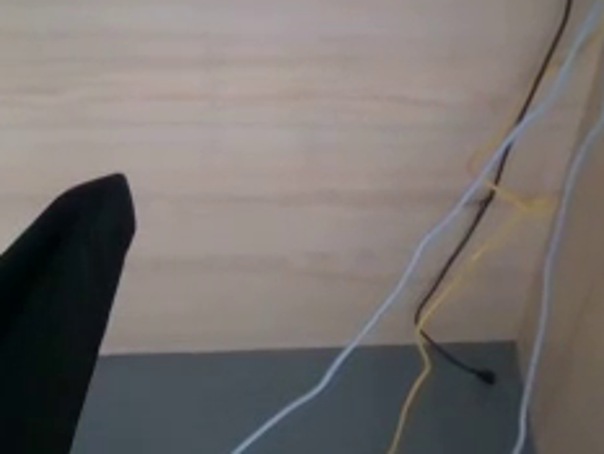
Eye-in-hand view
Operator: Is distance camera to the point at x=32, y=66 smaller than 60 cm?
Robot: nope
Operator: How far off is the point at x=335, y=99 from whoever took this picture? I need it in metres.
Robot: Close to 0.904 m.
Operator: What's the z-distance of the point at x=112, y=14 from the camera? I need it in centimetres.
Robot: 83.7 cm from the camera.
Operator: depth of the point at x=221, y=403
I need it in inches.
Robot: I'd say 46.2 in.
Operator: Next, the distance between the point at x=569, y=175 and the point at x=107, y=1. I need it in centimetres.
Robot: About 50.7 cm.
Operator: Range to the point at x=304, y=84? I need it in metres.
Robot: Around 0.891 m.
